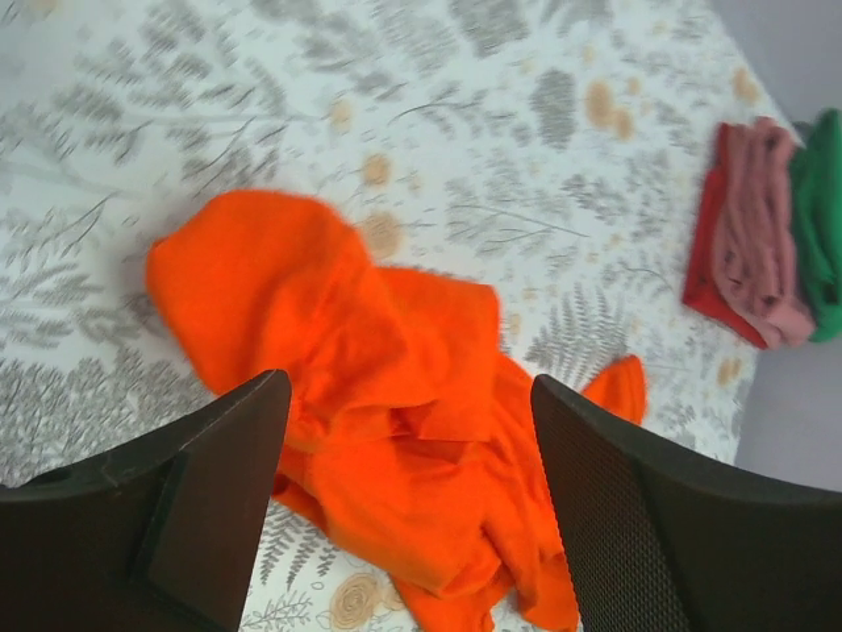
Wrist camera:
The forward distance from the fingertips along the gripper's axis to the orange cloth located at column 411, row 460 is 53 millimetres.
